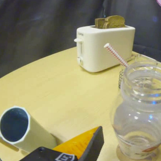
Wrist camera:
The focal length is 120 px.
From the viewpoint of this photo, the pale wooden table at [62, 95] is 15.1 in away.
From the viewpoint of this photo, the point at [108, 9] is 32.7 in away.
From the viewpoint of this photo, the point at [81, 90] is 15.1 in away.
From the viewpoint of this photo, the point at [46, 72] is 21.1 in away.
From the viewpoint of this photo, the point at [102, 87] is 14.8 in away.
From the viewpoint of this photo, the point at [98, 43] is 15.1 in away.
